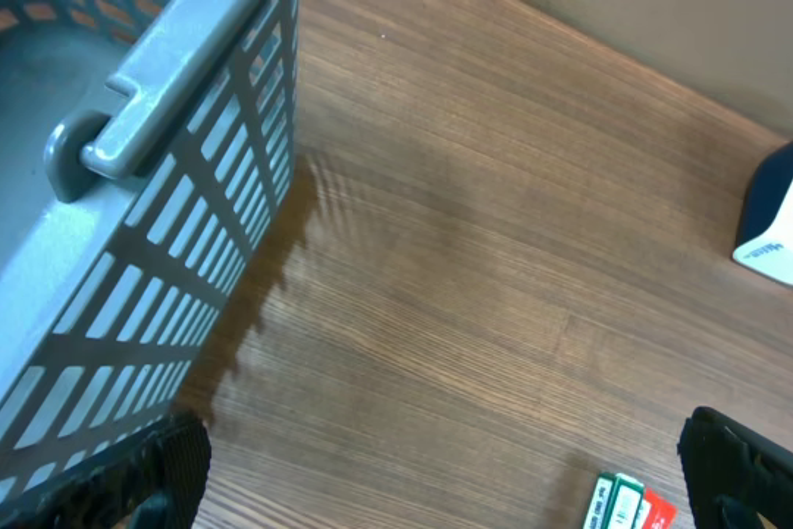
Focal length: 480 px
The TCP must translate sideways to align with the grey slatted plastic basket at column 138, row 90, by eight centimetres to the left.
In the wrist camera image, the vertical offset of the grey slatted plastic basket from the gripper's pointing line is six centimetres up.
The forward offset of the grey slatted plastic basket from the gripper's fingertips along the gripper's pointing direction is six centimetres.
